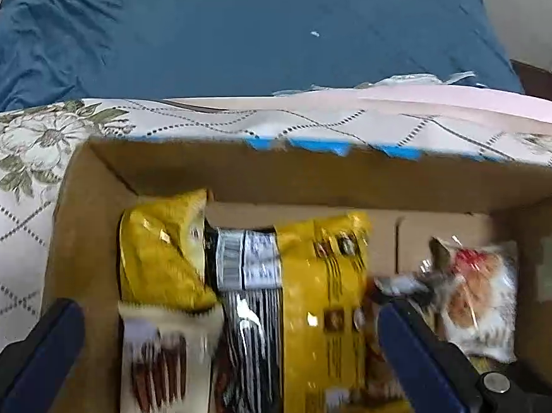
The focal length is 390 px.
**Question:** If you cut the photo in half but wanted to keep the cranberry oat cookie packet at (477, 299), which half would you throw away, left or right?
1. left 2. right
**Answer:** 1

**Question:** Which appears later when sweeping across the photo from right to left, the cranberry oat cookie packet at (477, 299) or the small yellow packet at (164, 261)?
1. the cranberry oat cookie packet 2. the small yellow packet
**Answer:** 2

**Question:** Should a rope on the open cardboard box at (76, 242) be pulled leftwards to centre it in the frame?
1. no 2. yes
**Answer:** 1

